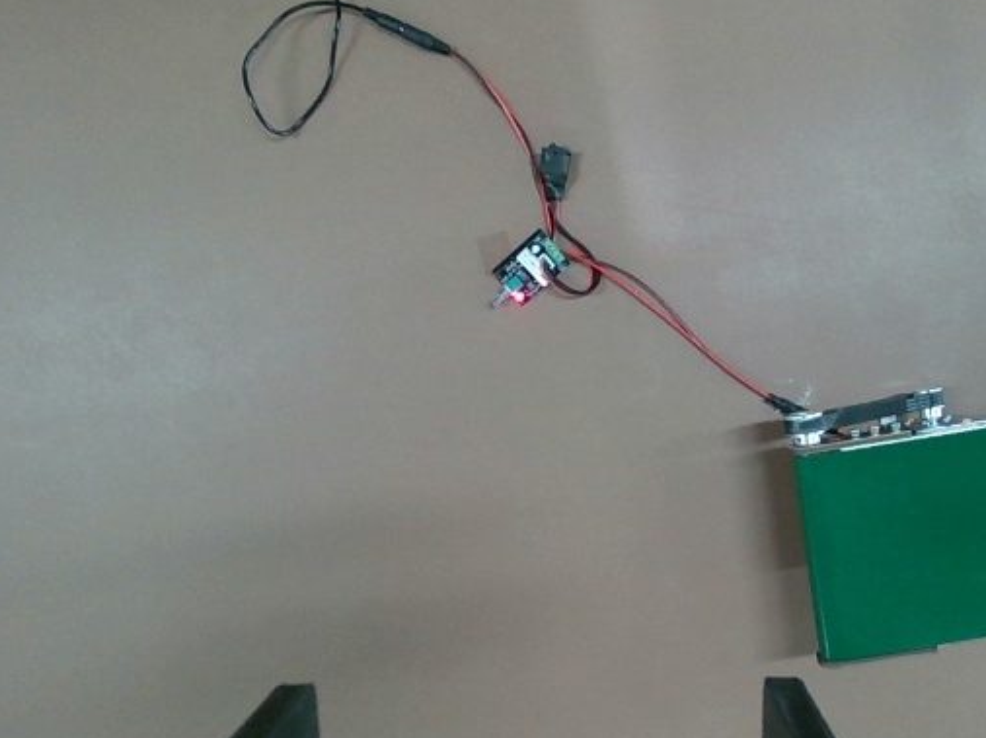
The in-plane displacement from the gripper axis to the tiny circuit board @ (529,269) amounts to 0.038 meters to the left and 0.134 meters up.
